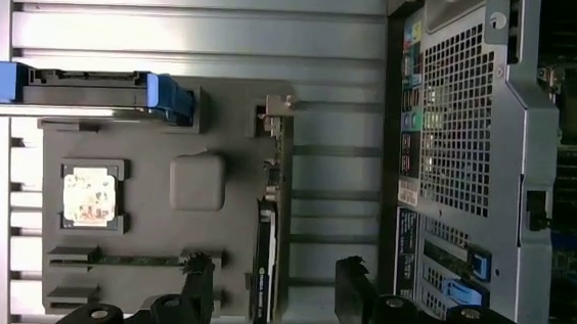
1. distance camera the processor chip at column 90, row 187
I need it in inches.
13.3 in
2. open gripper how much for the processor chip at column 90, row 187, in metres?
0.044 m
